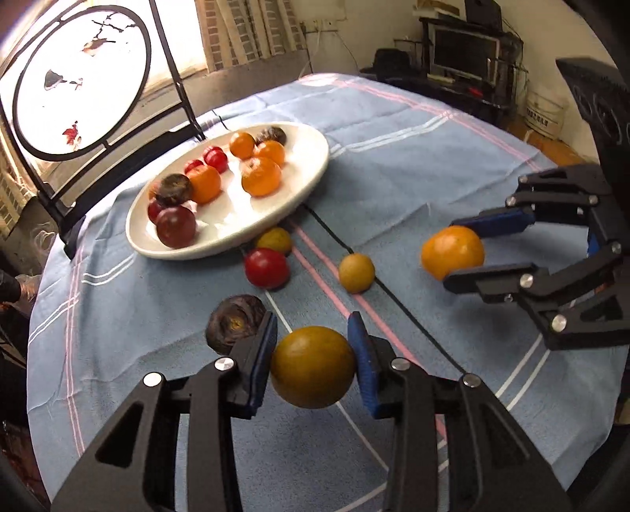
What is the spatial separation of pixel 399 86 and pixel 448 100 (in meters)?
0.297

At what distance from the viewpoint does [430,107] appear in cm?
34.6

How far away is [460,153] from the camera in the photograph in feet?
0.849

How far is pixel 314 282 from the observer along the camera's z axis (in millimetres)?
182

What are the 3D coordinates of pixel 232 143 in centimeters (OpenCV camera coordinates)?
(-10.7, -15.5, 28.9)

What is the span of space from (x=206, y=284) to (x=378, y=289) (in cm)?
14.0

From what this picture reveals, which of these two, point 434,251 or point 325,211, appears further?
point 325,211

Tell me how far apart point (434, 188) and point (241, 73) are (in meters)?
1.090

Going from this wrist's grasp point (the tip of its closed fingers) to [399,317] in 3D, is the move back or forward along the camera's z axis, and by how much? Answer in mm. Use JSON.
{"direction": "forward", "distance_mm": 22}

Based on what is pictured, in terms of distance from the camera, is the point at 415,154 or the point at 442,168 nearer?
the point at 442,168

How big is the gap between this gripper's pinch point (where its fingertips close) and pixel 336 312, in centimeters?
3.8

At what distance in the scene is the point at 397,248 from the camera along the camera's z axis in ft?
0.607

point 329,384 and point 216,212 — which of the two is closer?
point 329,384

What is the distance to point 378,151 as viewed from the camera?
28.2cm

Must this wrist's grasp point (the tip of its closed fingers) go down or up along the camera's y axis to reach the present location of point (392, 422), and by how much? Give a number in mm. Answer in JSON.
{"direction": "down", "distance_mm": 59}

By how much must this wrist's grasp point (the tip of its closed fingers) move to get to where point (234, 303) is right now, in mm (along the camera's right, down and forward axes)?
(-51, -5, 26)

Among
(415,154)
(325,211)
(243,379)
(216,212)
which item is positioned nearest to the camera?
(243,379)

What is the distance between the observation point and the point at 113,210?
12.25 inches

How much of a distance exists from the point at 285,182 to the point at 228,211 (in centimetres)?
6.8

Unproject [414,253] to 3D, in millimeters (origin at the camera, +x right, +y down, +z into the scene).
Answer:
(81, -5, 180)

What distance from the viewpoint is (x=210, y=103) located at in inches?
34.32

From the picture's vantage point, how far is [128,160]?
33.1 cm

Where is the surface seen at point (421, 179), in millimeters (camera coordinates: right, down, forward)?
(120, -87, 235)

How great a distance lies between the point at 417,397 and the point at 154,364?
0.612 feet

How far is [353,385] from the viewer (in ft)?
0.424

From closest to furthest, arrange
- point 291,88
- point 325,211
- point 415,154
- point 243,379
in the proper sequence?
point 243,379
point 325,211
point 415,154
point 291,88

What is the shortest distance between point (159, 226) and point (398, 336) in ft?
0.717
